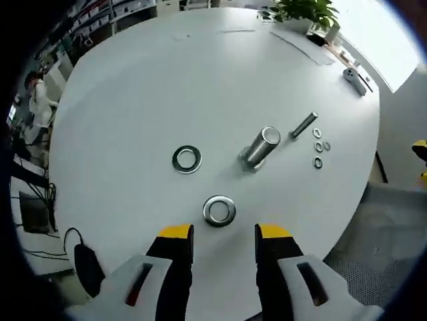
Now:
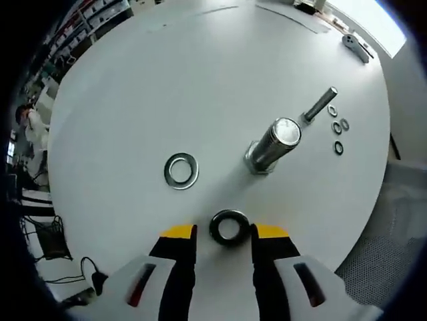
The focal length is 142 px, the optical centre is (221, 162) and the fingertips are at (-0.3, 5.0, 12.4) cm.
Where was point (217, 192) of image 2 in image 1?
[214, 179]
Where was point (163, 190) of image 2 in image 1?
[169, 174]
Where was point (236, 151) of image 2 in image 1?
[233, 150]
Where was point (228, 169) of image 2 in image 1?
[225, 163]
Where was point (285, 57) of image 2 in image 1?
[284, 82]
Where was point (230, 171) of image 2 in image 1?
[226, 165]
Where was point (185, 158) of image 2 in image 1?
[191, 150]
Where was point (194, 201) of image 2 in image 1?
[195, 187]
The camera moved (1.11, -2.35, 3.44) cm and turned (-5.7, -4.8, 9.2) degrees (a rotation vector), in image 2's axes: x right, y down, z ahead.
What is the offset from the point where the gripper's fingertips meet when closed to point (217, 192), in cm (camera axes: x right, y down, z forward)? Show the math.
Same point in image 1: (214, 179)
Lens distortion: small
Corrected for the turn = (214, 179) rotated by (5.7, 4.8, -9.2) degrees = (228, 165)
Disparity in y = 165 - 192 = -27 px
Pixels from centre = 165 - 162 = 3 px
Depth = (focal length · move down - pixels from centre · move ahead) / disparity = (142 · (-2.35) - 3 · 3.44) / (-27) = (-333.7 - 10.32) / (-27) = -344.02 / (-27) = 12.7 cm
Right of the camera = (x - centre x) · depth / focal length = (217 - 221) · 12.7 / 142 = -0.4 cm
Down from the camera = (y - centre y) · depth / focal length = (192 - 162) · 12.7 / 142 = 2.7 cm
Offset = (right, down, depth) - fingertips = (-0.4, 2.7, 12.7) - (-0.3, 5.0, 12.4) = (-0.1, -2.3, 0.3) cm
Between the fingers? no
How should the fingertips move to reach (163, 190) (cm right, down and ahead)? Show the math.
Same point in image 1: (169, 174)
Lens distortion: too large to triangulate
Estimated depth ≈ 13.3 cm
Right of the camera ≈ -5.9 cm
Down from the camera ≈ 2.8 cm
Offset = (right, down, depth) - fingertips = (-5.9, 2.8, 13.3) - (-0.3, 5.0, 12.4) = (-5.6, -2.2, 0.9) cm
Between the fingers? no
